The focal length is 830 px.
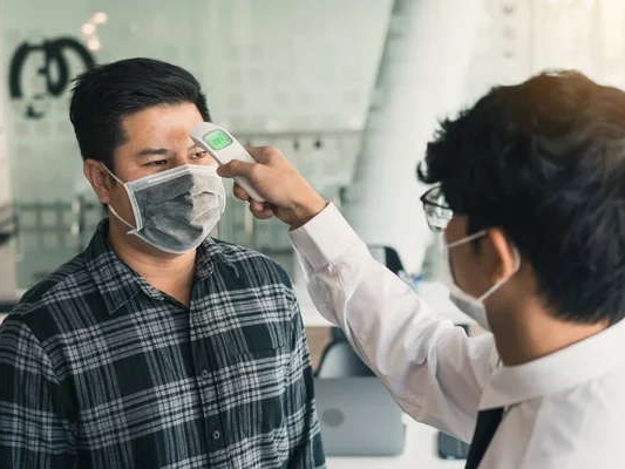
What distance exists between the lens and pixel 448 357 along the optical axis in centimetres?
125

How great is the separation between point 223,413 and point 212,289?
0.21 m

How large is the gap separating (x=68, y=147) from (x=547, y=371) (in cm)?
399

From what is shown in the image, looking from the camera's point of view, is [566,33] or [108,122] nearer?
[108,122]

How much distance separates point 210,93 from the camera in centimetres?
432

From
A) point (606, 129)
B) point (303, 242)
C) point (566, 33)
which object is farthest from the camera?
point (566, 33)

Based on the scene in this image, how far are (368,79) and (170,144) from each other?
3.00m

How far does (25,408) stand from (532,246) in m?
0.79

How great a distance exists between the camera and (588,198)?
896 mm

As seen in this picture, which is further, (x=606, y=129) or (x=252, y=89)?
(x=252, y=89)

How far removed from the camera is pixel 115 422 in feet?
4.26

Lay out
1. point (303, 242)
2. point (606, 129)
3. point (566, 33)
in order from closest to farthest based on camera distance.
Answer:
point (606, 129) → point (303, 242) → point (566, 33)

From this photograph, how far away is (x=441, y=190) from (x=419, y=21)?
11.3 ft

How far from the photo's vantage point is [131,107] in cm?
141

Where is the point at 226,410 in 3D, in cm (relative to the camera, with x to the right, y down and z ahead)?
(-14, 28, 134)

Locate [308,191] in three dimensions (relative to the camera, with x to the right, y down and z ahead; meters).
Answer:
(-0.01, -0.06, 1.23)

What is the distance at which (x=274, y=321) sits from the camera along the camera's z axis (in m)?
1.45

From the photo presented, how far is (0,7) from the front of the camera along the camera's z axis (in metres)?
4.39

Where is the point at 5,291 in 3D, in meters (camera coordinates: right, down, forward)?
(-1.95, 0.36, 5.29)

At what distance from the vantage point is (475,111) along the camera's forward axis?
967 millimetres

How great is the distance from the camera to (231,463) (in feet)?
4.35

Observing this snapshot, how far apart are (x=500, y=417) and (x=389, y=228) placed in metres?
3.37

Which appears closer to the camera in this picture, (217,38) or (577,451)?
(577,451)
